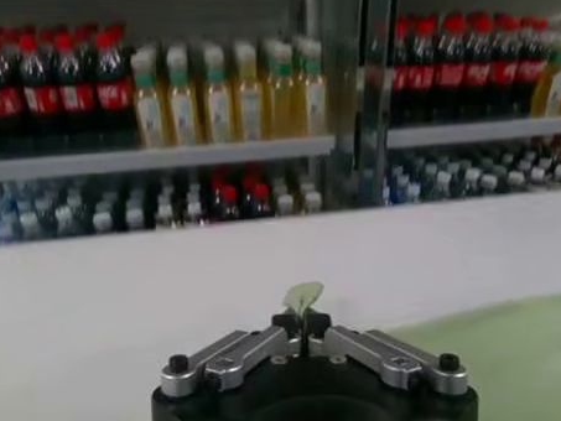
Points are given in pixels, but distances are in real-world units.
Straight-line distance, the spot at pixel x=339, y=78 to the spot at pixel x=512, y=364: 74.0 centimetres.
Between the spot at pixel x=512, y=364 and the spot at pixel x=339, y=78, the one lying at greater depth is the spot at pixel x=339, y=78.
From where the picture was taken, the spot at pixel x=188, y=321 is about 29.2 centimetres away.
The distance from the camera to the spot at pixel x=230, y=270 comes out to 34.8 centimetres.
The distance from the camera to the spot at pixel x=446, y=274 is 34.0 centimetres.
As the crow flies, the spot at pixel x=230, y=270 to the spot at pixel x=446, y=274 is 18.1 centimetres.
